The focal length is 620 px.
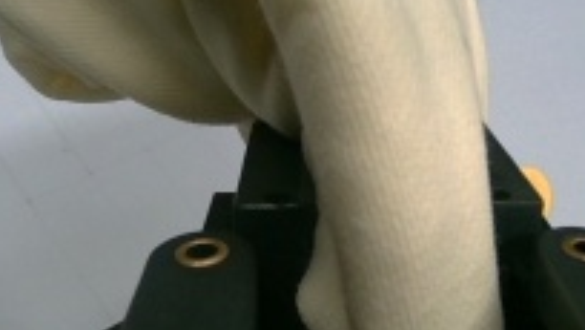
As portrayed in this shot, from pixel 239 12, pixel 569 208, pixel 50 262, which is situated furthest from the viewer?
pixel 569 208

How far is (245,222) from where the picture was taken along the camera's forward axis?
8.7 centimetres

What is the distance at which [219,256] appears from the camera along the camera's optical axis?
0.08m

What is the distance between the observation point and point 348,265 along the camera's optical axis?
0.247ft

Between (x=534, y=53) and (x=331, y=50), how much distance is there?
0.40 m

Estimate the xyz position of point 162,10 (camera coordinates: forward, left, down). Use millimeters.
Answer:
(107, 22, -26)

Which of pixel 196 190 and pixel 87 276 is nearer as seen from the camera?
pixel 87 276

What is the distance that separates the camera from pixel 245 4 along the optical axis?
0.10 m

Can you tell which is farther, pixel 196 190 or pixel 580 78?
pixel 580 78

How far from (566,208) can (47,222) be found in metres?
0.28

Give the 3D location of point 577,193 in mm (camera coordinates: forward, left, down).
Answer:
(373, -176, 18)

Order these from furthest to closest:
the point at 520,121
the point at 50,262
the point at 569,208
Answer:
the point at 520,121 > the point at 569,208 > the point at 50,262

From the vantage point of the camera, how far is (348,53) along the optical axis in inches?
2.95

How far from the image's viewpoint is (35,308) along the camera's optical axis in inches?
10.04

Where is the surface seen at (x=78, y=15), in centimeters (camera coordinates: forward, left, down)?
(10.7, 3.5, -2.5)

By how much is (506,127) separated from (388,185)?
1.111 feet

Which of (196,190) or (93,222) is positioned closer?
(93,222)

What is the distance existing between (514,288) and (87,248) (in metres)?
0.23

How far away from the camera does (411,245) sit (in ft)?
0.24

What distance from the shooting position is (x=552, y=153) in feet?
1.26

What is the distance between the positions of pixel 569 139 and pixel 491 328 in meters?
0.36

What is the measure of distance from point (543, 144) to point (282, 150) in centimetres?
32.7

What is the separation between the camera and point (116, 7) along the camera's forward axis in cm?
10.7
